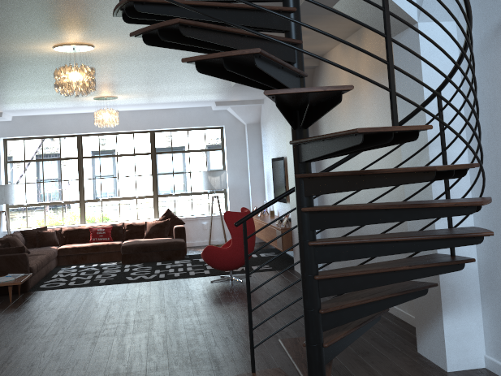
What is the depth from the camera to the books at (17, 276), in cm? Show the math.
Opposite edges: (6, 276), (31, 275)
Actual size parallel to the image plane ≈ 35.0 cm
Size in pixels = sqrt((31 - 6)^2 + (276 - 275)^2) = 25 px
Focal length ≈ 720 px
Depth = focal length * actual size / size in pixels = 720 * 35.0 / 25 = 1008.0 cm
